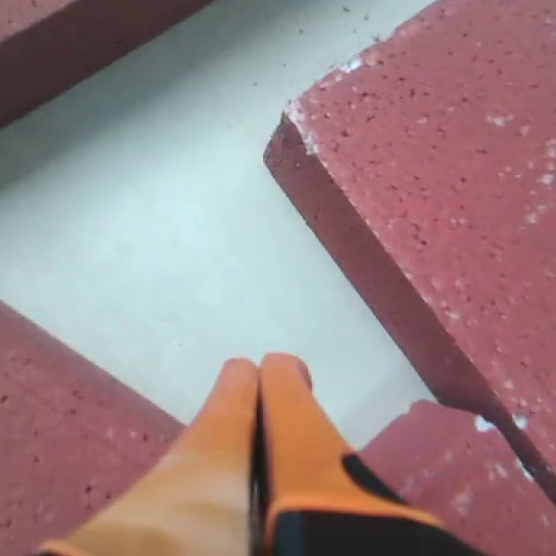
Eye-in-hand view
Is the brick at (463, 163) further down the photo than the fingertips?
No.
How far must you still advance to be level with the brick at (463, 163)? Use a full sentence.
The axial distance from the jaws to the brick at (463, 163) is 0.081 meters.
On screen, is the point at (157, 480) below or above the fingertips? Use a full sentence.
In the camera image, the point at (157, 480) is below the fingertips.
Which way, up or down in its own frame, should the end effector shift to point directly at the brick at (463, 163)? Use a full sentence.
For pointing at the brick at (463, 163), the required vertical shift in the tool frame is up.
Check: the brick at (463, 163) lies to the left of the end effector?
no
